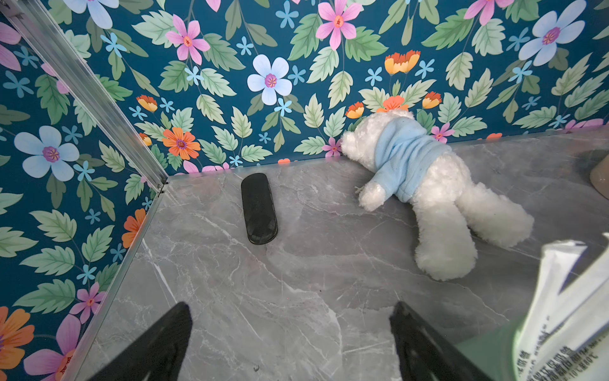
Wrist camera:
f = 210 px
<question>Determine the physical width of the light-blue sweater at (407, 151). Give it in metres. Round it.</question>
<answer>I'd say 0.12 m.</answer>
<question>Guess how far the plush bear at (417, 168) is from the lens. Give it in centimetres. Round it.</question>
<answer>It's about 33 cm away.</answer>
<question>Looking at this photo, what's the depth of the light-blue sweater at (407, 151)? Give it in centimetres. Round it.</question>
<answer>Depth: 35 cm.</answer>
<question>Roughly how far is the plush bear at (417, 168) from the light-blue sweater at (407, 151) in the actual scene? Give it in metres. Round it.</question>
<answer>Close to 0.03 m.</answer>
